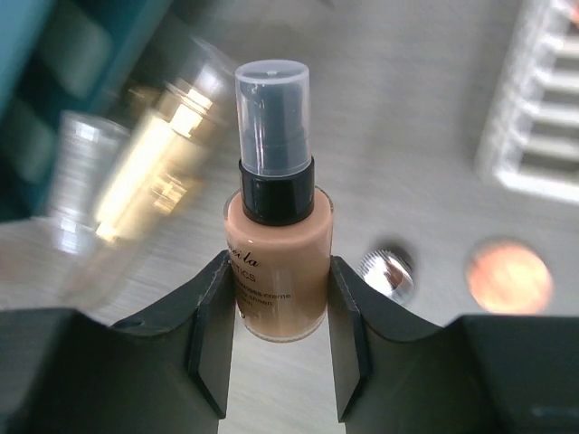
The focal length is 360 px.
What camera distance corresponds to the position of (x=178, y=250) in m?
0.408

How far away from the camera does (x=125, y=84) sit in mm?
319

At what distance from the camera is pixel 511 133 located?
277mm

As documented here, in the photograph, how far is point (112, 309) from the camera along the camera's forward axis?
458 mm

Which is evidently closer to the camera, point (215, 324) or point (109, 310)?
point (215, 324)

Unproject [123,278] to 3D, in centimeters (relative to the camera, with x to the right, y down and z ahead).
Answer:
(-21.1, 7.8, 44.4)

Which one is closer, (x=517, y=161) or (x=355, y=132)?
(x=517, y=161)

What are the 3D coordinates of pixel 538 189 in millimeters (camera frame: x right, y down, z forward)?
(195, -21, 276)

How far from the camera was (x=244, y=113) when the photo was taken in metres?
0.091

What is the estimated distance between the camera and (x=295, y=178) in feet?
0.326

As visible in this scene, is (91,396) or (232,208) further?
(232,208)

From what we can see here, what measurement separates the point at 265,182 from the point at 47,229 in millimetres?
502

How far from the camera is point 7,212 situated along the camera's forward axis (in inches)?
13.19

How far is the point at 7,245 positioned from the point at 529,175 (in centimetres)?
65.4

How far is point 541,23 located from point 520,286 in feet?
0.654

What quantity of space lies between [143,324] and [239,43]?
1.108 feet

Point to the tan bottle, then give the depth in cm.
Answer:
(278, 253), 10.5 cm

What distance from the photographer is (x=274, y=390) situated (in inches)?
15.28
